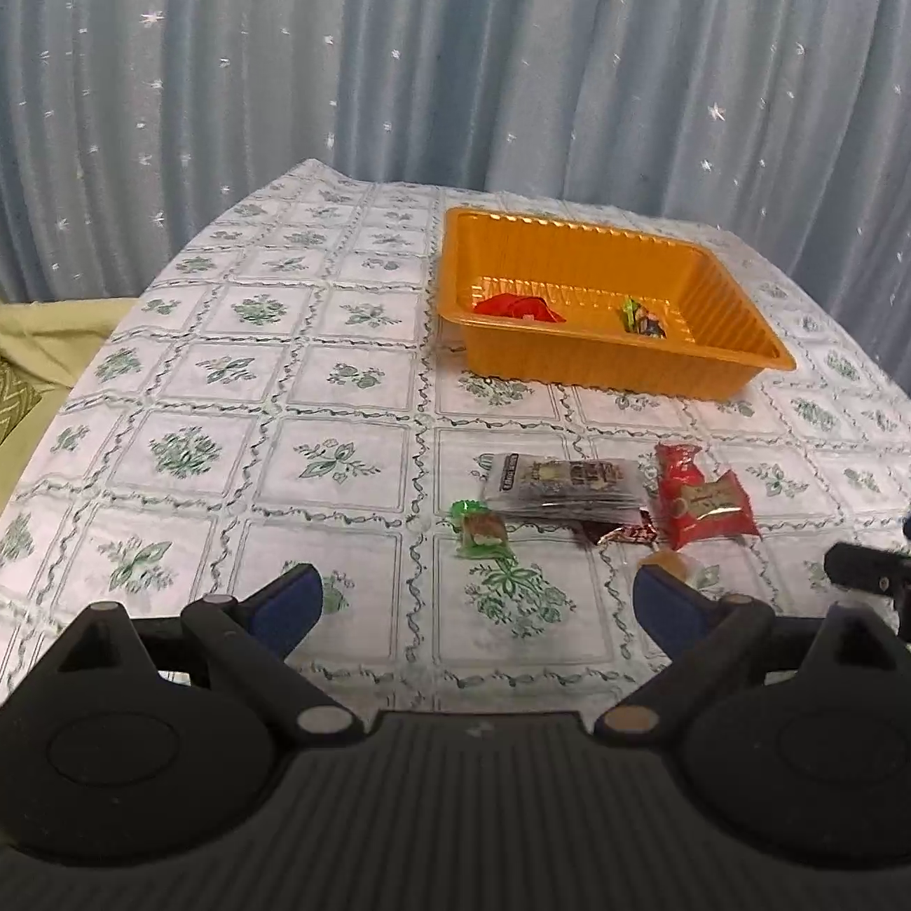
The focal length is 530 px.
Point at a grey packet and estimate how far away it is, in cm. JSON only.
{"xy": [559, 484], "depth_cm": 26.9}
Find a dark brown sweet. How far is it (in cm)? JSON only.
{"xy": [622, 535], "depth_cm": 27.5}
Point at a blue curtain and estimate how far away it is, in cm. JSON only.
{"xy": [492, 92], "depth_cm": 71.2}
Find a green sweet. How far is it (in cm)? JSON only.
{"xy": [482, 537], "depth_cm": 26.2}
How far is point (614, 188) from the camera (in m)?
0.84
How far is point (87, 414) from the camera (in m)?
0.30
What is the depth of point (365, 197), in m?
0.67
